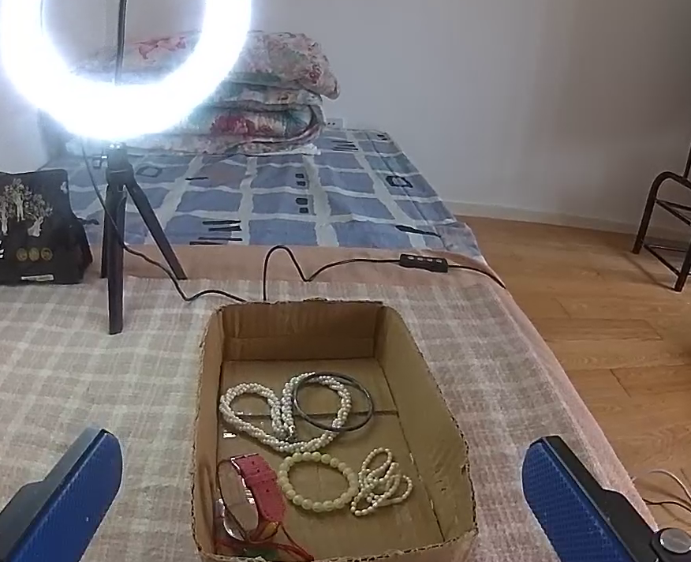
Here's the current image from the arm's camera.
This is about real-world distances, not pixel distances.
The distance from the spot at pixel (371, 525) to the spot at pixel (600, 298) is 135.6 cm.
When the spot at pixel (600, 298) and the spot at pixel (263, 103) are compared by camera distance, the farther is the spot at pixel (600, 298).
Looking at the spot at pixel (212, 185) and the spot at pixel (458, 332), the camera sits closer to the spot at pixel (458, 332).
